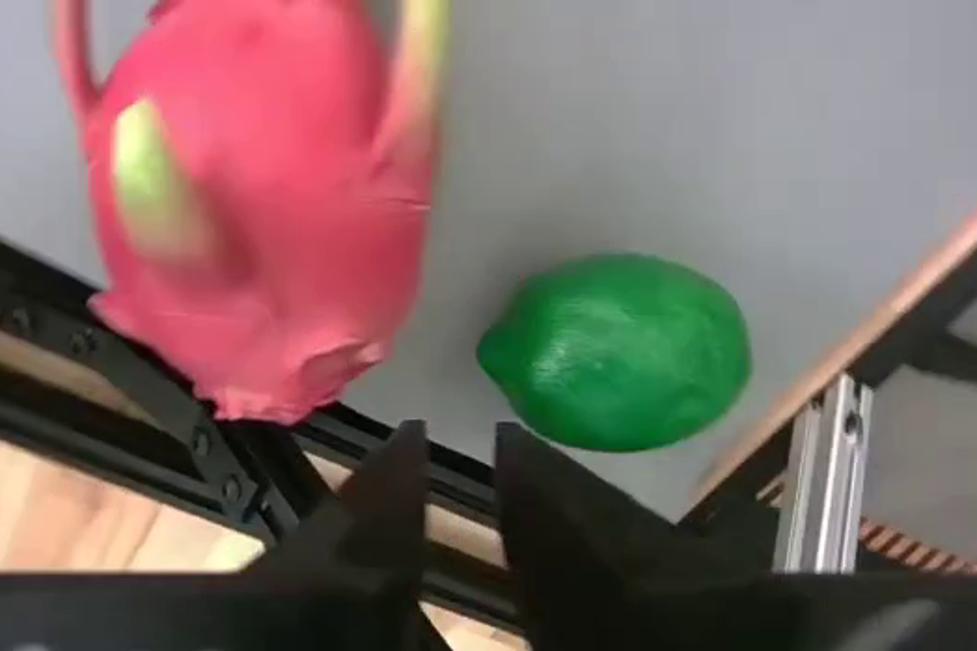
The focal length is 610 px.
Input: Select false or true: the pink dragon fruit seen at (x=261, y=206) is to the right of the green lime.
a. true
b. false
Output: b
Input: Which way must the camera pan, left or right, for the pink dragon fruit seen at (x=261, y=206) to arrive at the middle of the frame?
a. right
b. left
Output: b
